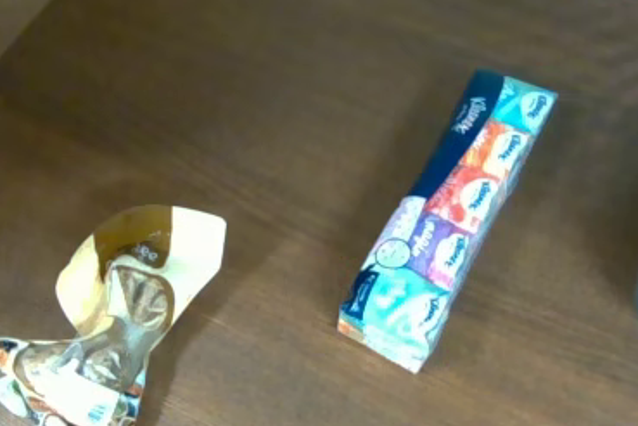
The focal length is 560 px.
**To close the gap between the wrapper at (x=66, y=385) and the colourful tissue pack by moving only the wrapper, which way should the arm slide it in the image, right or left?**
right

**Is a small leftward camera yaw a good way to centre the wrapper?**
yes

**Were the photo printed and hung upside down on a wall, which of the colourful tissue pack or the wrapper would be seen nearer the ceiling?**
the wrapper

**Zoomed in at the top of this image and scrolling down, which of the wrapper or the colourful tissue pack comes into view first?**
the colourful tissue pack

